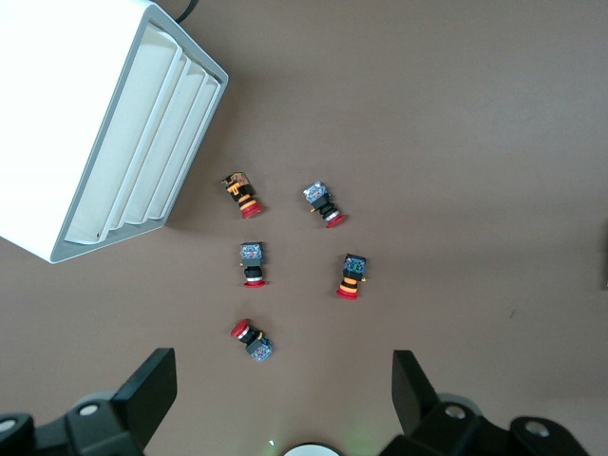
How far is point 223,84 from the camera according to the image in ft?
1.994

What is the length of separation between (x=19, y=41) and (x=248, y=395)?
2.085 ft

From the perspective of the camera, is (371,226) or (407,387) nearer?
(407,387)

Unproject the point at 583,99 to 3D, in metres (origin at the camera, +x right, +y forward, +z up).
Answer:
(0.456, 0.601, 0.219)

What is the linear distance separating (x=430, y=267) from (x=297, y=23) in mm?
472

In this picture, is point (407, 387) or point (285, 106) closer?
point (407, 387)

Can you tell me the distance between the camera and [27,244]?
371mm

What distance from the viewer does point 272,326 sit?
68.5 cm

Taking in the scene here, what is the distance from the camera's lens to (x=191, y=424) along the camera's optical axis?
2.378 ft

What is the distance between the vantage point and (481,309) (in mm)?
664

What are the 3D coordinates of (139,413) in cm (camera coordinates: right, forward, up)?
(-5.5, 11.9, -5.9)

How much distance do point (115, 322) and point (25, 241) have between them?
1.224 feet

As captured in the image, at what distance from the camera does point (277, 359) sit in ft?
2.280

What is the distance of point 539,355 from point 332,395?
0.391 m

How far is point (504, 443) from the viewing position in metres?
0.099

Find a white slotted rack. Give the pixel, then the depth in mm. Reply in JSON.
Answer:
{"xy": [104, 123], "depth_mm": 353}

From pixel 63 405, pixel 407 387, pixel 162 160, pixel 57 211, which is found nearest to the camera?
pixel 407 387

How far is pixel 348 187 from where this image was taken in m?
0.638
